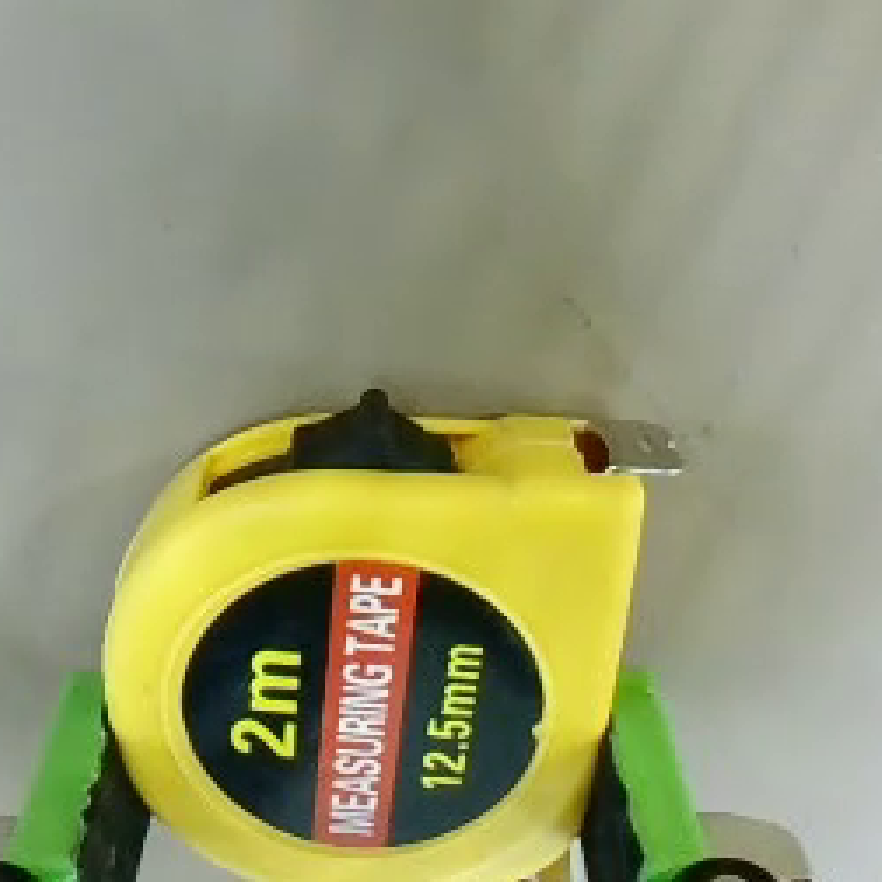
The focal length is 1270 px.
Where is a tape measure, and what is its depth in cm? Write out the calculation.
Pixel: (365, 631)
Opposite edges: (113, 615), (613, 675)
Size in pixels = √((613 − 113)² + (675 − 615)²) = 504 px
Actual size ≈ 5.0 cm
Depth = focal length × actual size ÷ size in pixels = 1270 × 5.0 ÷ 504 = 12.6 cm
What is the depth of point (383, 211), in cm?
13.2
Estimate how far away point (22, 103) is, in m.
0.13
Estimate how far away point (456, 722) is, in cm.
12.3
